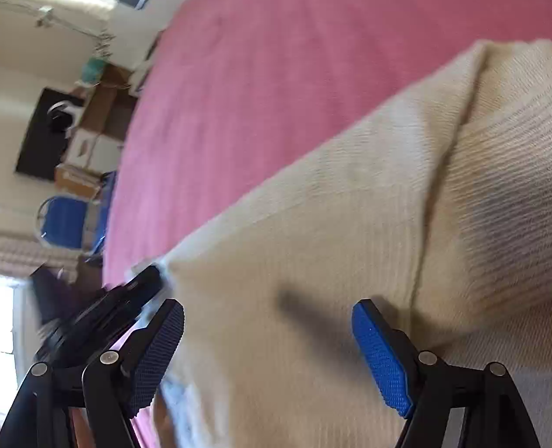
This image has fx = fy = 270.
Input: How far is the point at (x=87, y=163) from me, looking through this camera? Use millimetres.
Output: The camera sees the point at (x=87, y=163) at a depth of 1460 mm.
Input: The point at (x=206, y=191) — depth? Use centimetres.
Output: In camera coordinates, the point at (x=206, y=191) has a depth of 32.3 cm.
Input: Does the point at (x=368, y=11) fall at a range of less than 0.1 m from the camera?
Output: no
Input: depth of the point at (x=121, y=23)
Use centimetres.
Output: The point at (x=121, y=23) sits 116.3 cm from the camera.
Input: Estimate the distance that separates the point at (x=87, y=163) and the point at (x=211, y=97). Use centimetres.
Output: The actual distance between the point at (x=87, y=163) and the point at (x=211, y=97) is close to 160.2 cm.
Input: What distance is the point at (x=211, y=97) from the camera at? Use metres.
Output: The range from the camera to the point at (x=211, y=97) is 0.379 m.
